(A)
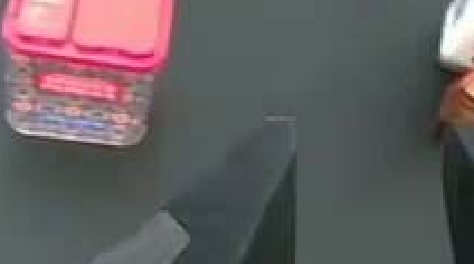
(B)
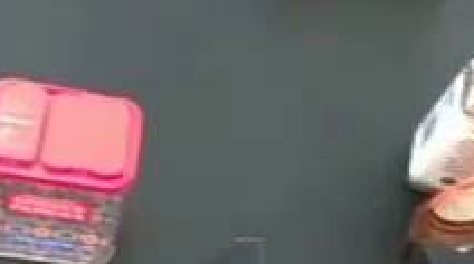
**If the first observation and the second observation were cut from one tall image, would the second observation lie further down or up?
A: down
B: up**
B

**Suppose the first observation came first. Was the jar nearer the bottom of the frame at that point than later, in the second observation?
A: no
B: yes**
A

